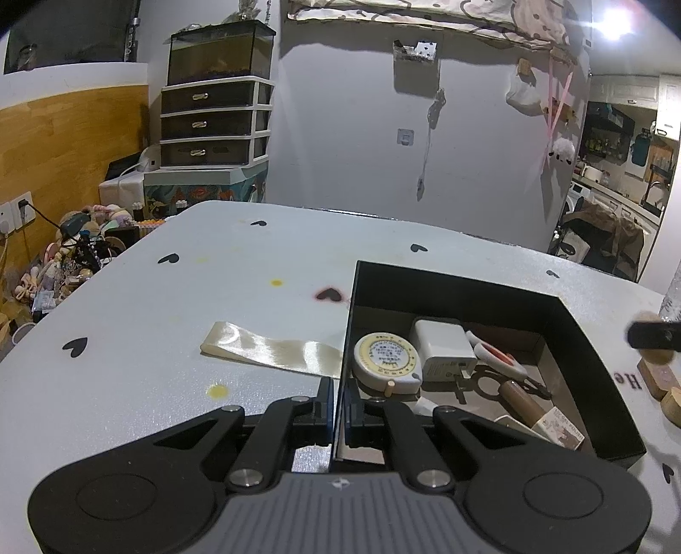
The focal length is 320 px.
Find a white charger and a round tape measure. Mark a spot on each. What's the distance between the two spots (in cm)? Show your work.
White charger: at (443, 347), depth: about 23.9 cm
Round tape measure: at (386, 362), depth: about 23.4 cm
Gap across the image: about 4.7 cm
Depth gap = 23.9 - 23.4 = 0.5 cm
Straight-line distance = sqrt(gap across the image^2 + depth gap^2) = sqrt(4.7^2 + 0.5^2) = 4.7 cm
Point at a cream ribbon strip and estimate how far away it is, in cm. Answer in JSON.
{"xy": [228, 341], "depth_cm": 25.2}
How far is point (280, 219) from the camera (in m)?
0.506
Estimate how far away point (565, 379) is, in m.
0.220
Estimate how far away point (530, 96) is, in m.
0.749
